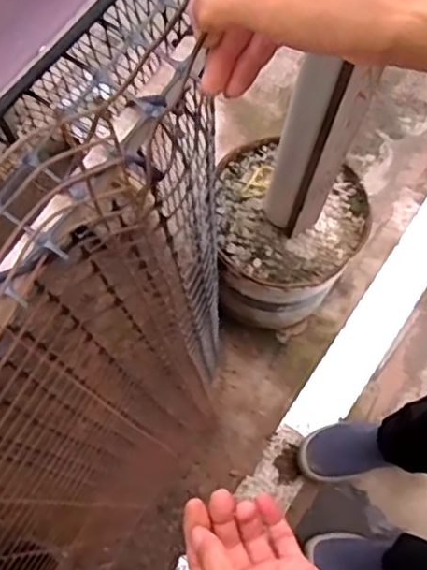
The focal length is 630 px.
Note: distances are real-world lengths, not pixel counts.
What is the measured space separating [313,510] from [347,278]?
481 millimetres

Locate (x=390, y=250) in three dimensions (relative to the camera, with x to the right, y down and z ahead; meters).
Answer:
(0.399, -0.081, 1.440)

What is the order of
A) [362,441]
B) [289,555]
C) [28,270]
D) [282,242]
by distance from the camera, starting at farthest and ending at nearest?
[362,441] → [282,242] → [289,555] → [28,270]

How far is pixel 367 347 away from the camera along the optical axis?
138.7cm

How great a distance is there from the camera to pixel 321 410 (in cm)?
133.4

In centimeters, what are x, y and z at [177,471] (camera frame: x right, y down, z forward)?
(-7.4, 36.9, 129.2)

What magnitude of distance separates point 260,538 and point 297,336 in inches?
36.47

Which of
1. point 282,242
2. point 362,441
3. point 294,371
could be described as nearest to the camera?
point 282,242

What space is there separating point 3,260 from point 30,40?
149 millimetres

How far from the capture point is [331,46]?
290mm

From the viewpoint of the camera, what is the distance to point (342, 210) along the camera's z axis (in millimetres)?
1110

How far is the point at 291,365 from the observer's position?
4.480ft

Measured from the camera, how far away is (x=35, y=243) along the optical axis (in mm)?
374

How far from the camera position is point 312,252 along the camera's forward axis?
108.7 centimetres

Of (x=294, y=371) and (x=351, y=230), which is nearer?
(x=351, y=230)

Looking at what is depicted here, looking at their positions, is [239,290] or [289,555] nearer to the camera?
[289,555]

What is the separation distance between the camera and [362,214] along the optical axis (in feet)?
3.644

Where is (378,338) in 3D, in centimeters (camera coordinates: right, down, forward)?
(35.5, 11.1, 138.6)

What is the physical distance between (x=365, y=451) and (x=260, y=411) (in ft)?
0.729

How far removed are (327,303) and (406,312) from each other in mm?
167

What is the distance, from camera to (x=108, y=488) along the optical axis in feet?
3.630

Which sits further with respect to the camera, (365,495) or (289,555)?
(365,495)

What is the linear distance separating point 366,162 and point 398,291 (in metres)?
0.309
